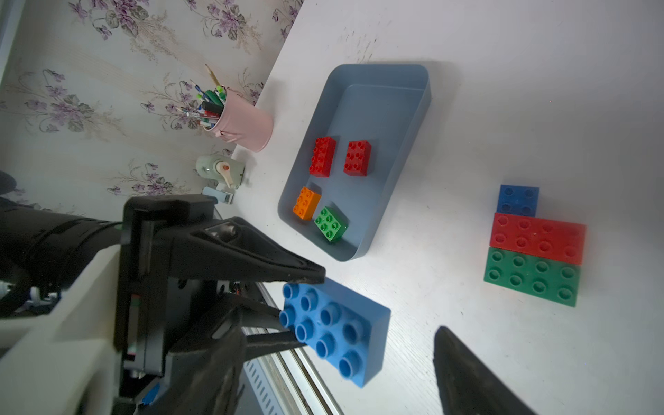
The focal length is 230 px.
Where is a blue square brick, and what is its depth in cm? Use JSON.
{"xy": [335, 320], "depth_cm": 12.1}
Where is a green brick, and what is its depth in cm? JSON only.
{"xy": [547, 278], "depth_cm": 19.8}
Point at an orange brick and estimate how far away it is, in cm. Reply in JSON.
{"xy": [307, 201], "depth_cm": 40.3}
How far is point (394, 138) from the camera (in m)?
0.351
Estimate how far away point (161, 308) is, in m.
0.120
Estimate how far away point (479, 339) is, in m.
0.245
